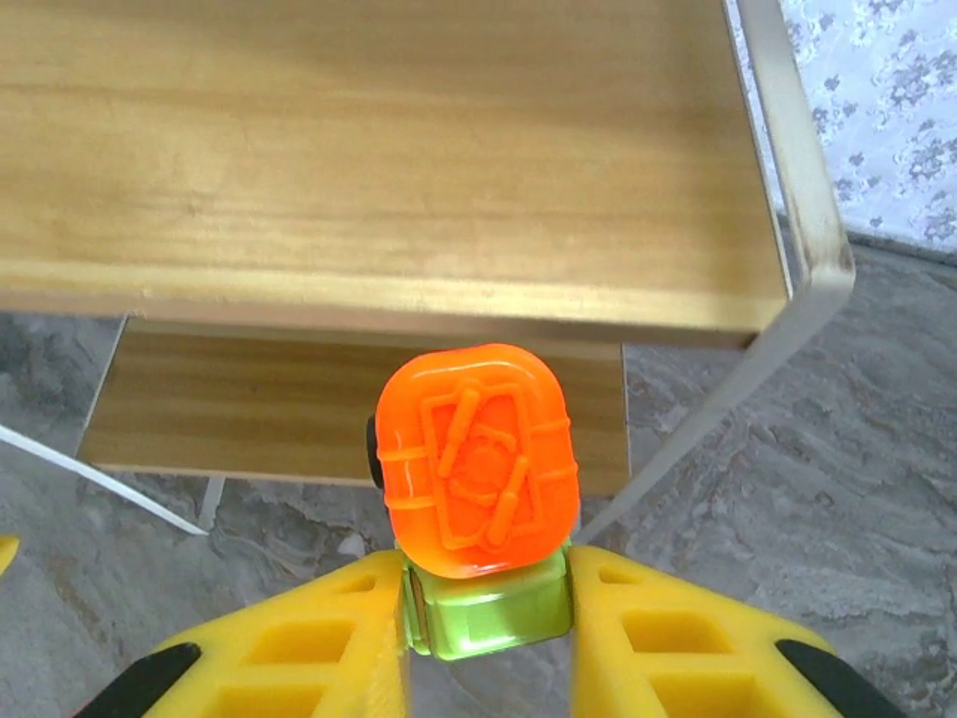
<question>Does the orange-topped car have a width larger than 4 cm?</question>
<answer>No.</answer>
